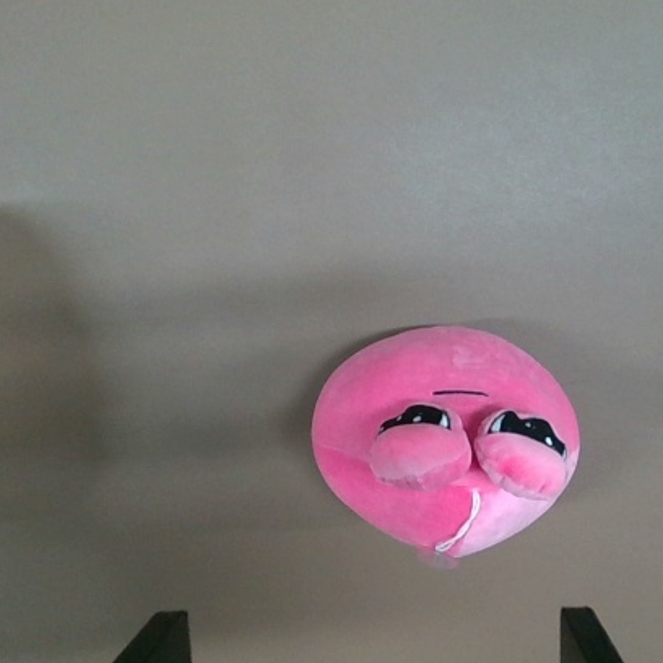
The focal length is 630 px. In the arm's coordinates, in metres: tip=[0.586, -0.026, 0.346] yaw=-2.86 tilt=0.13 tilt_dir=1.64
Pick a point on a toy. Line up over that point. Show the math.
Toy: at (446, 439)
Where the gripper would land: (402, 420)
Offset right in the picture ≈ 0.023 m
Offset up in the picture ≈ -0.007 m
Picture right, in the arm's axes = (cos(yaw), sin(yaw)) = (cos(-2.86), sin(-2.86)) = (-0.961, -0.278)
Picture up, in the arm's axes = (-sin(yaw), cos(yaw)) = (0.278, -0.961)
Move = offset right × picture right + offset up × picture up = 0.023 × (-0.961, -0.278) + (-0.007) × (0.278, -0.961) = (-0.024, 0.000) m
Target = tip + move = (0.586, -0.026) + (-0.024, 0.000) = (0.562, -0.026) m
Distance to move = √((-0.024)² + 0.000²) = 0.024 m
Lined up already (within 0.02 m)? 0.024 ≥ 0.02, so no
